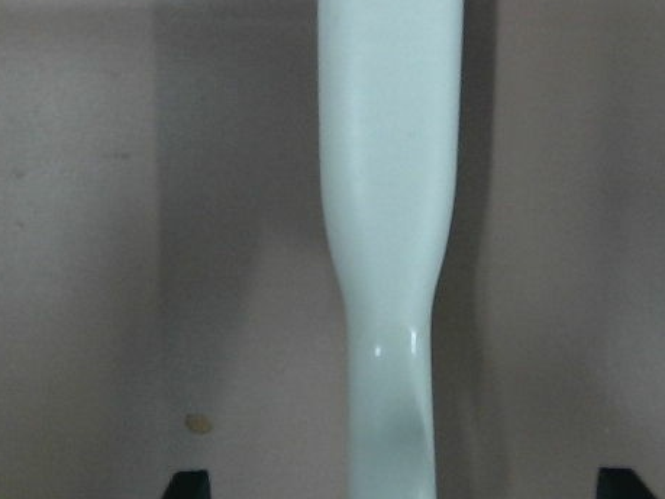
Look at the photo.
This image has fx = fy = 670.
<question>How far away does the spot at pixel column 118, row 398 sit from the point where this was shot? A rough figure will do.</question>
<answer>0.25 metres</answer>
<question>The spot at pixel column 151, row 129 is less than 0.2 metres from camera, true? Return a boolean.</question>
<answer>False</answer>
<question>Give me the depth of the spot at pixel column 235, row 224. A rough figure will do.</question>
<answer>0.24 metres</answer>
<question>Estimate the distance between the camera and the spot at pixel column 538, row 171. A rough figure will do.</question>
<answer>0.24 metres</answer>
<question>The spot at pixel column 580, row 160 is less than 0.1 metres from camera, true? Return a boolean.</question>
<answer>False</answer>
